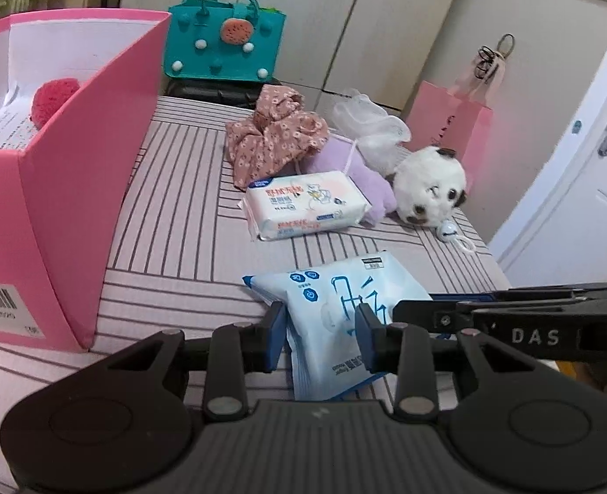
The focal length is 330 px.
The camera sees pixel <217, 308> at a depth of 17.7 cm.
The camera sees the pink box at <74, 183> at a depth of 10.5 cm.
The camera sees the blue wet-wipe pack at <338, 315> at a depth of 16.8 cm.
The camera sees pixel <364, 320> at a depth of 13.0 cm.
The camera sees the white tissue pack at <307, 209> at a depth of 22.4 cm.
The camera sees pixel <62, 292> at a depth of 10.0 cm.
